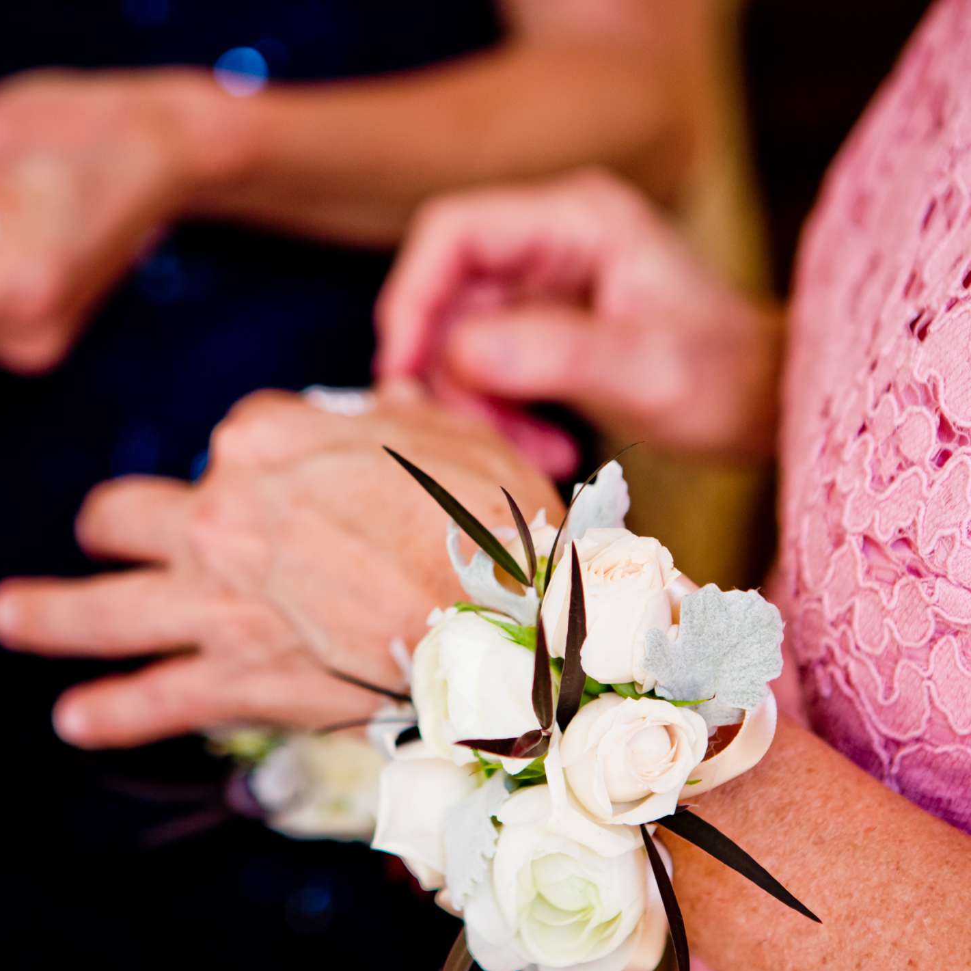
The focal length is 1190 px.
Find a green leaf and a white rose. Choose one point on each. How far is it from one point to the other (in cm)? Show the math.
Green leaf: pixel (672, 918), depth ≈ 27.0 cm
White rose: pixel (562, 903), depth ≈ 27.3 cm
Difference in the image plane ≈ 2.5 cm
Depth difference = 27.3 − 27.0 = 0.3 cm
Distance = √(difference in the image plane² + depth difference²) = √(2.5² + 0.3²) = 2.5 cm
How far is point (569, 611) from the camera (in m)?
0.26
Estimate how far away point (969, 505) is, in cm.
28.9
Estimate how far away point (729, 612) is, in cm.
25.7
